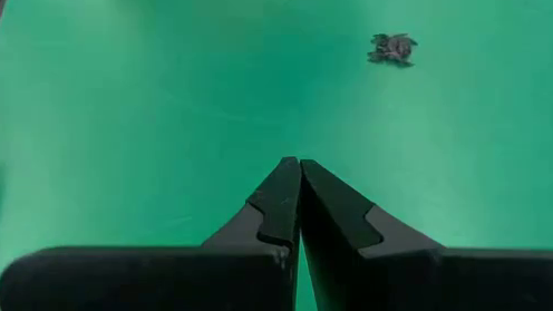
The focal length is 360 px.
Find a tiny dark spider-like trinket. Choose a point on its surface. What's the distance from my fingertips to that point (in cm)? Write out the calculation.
Where the fingertips would meet: pixel (302, 172), depth: about 10.9 cm
Tiny dark spider-like trinket: pixel (393, 47), depth: about 24.8 cm
Ahead = object depth - fingertip depth = 24.8 - 10.9 = 13.9 cm
Right of the fingertips: about 7.6 cm
Down from the fingertips: about -6.3 cm
Distance = sqrt(ahead^2 + right^2 + down^2) = sqrt(13.9^2 + 7.6^2 + (-6.3)^2) = 17.0 cm
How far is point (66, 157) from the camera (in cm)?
26.0
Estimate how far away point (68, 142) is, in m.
0.265
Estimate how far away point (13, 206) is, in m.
0.250
